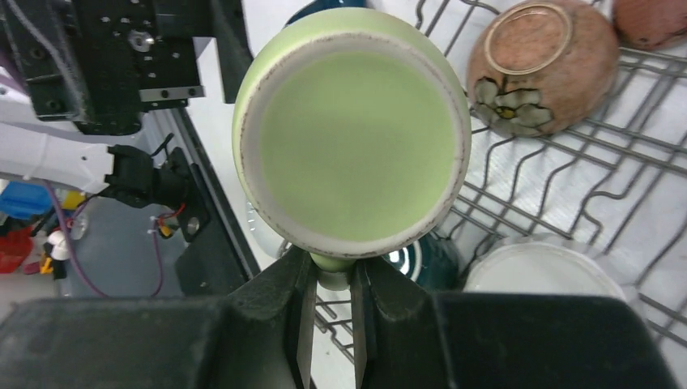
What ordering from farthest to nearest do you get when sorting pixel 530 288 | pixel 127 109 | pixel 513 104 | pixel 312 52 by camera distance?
pixel 513 104 → pixel 530 288 → pixel 127 109 → pixel 312 52

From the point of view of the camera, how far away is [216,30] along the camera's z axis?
0.255 metres

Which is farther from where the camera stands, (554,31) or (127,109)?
(554,31)

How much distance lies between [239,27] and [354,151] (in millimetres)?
204

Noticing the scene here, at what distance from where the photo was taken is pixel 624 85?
306 millimetres

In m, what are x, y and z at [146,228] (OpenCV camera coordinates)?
(-0.395, 0.069, 0.709)

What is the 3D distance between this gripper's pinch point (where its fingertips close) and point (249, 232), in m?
0.419

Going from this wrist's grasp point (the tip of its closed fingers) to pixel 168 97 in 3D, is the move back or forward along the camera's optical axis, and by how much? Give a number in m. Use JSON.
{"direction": "forward", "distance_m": 0.114}

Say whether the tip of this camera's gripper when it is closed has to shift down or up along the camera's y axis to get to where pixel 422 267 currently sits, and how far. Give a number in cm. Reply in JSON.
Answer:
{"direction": "down", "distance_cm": 4.1}

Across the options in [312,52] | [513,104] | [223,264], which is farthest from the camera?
[223,264]

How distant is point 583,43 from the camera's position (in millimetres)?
275

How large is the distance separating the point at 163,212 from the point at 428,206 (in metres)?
0.696

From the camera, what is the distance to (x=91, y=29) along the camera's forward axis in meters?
0.225

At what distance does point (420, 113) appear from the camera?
8.2 centimetres

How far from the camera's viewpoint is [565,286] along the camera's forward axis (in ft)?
0.857

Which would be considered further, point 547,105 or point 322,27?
point 547,105

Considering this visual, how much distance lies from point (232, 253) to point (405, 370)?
0.541 meters

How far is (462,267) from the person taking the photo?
0.355 metres

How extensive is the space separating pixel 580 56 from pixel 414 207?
27.7cm

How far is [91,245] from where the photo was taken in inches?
33.03

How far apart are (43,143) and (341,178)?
53.6cm

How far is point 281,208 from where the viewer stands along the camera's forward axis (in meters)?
0.090

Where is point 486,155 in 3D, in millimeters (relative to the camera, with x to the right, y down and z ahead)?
(152, -41, 366)

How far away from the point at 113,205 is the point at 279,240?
0.567m

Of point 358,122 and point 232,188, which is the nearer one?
point 358,122

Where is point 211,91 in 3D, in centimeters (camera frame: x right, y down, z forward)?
(-25.1, -19.9, 67.8)

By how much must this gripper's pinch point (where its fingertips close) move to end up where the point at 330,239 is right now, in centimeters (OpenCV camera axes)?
(0.0, -0.6, -5.6)
